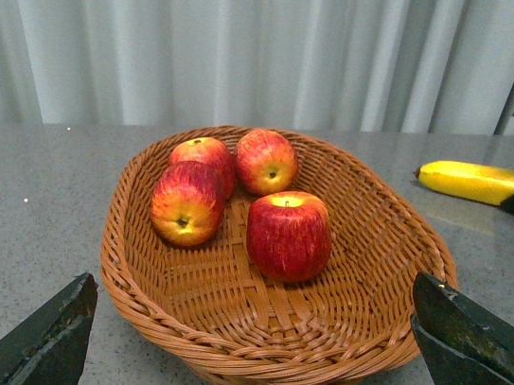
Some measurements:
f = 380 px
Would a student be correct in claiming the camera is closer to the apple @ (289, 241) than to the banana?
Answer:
yes
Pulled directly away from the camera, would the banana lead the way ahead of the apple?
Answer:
yes
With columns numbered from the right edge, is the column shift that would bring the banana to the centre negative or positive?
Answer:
positive
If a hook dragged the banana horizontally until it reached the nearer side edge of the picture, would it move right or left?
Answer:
right
